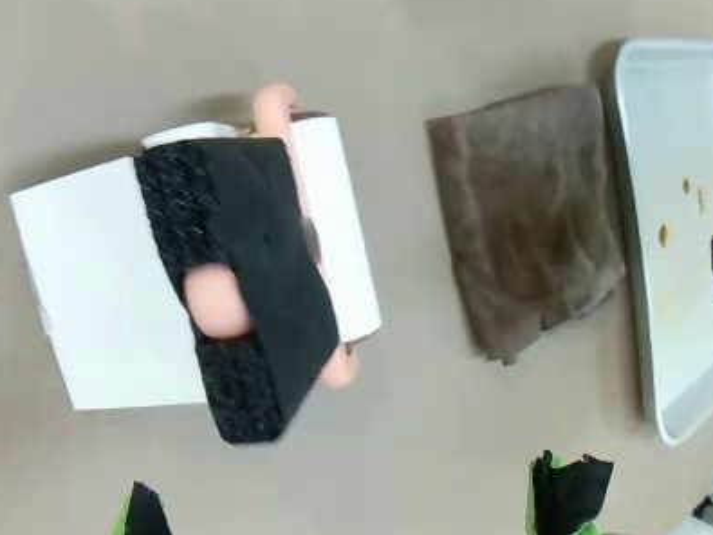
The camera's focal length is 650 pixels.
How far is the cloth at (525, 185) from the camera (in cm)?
44.5
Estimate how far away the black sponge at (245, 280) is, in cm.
16.5
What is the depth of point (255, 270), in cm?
17.1
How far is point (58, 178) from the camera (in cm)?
27.3
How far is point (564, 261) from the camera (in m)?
0.448
